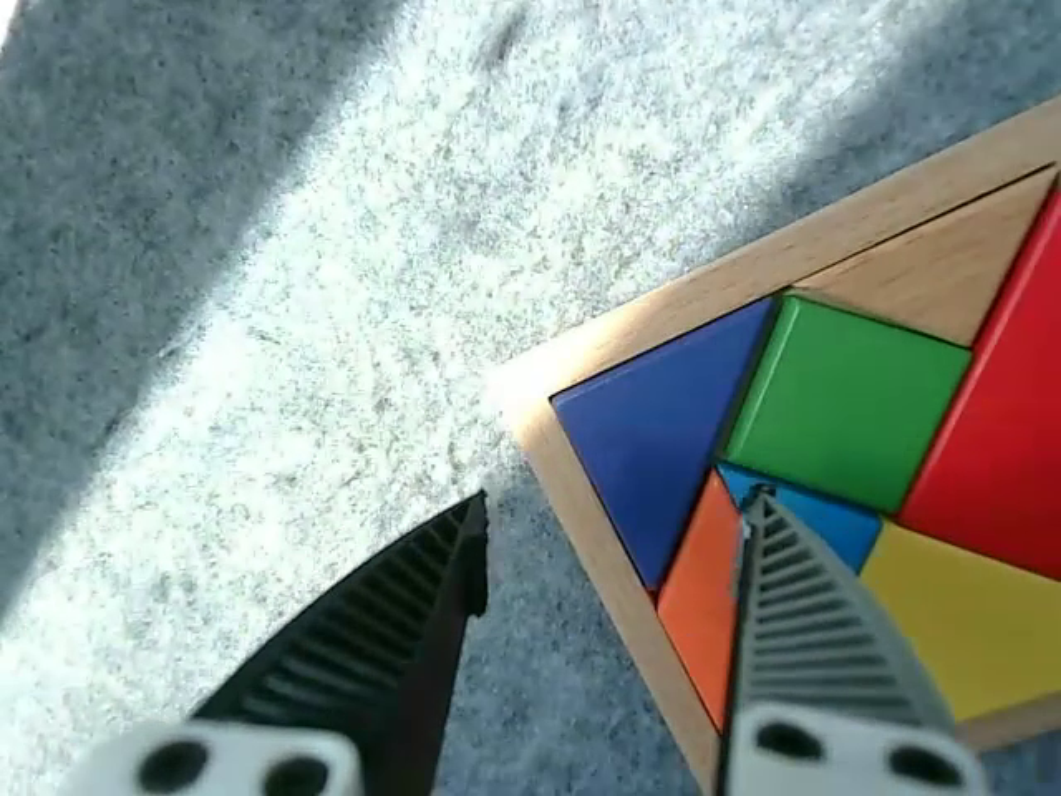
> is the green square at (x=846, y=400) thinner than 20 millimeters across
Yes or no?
No.
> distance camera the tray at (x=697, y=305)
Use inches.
5.8 inches.
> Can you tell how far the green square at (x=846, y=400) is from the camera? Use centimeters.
14.5 centimeters.
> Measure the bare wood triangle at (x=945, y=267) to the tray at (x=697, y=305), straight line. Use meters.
0.045 meters.
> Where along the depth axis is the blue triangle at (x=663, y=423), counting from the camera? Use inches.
6.0 inches.
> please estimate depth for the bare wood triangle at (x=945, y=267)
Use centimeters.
13.8 centimeters.
